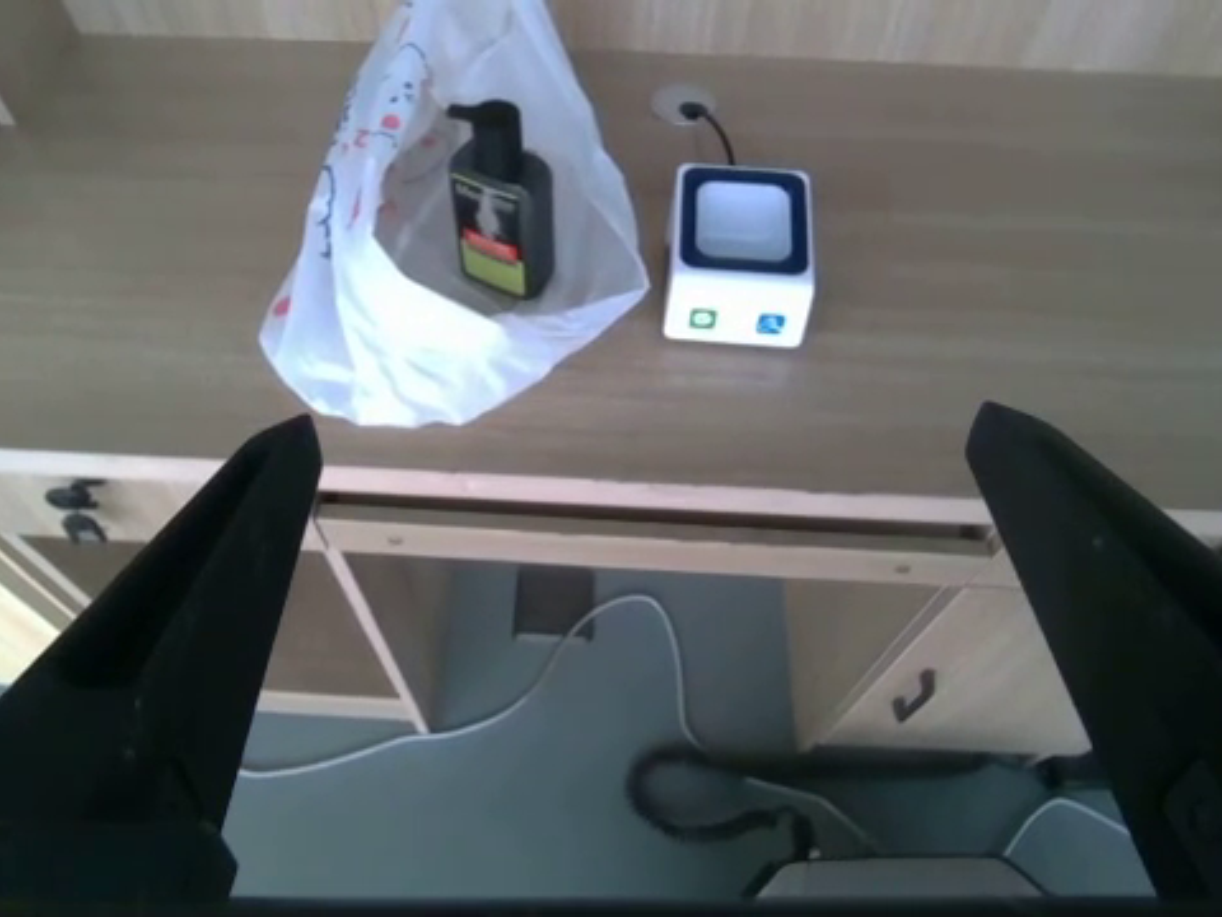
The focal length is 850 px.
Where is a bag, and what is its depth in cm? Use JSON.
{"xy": [400, 347], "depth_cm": 47.3}
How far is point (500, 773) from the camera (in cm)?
110.3
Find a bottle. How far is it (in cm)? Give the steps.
Location: (497, 174)
Edge pixels: (497, 100), (506, 291)
Apparent span = sqrt((506 - 497)^2 + (291 - 100)^2) = 191 px
Physical span ≈ 12.7 cm
Depth = focal length * physical span / apparent span = 850 * 12.7 / 191 = 56.5 cm
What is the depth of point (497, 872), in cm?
103.2
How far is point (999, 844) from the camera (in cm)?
106.2
